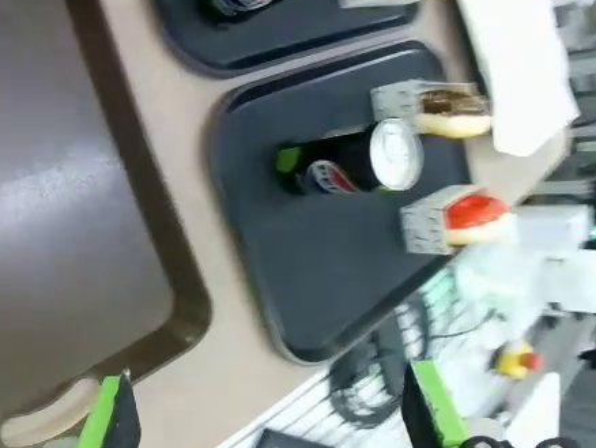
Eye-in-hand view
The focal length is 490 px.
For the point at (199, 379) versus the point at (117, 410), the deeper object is the point at (199, 379).
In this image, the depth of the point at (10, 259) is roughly two hundred eighty-eight millimetres.
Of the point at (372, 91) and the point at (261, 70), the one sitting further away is the point at (372, 91).
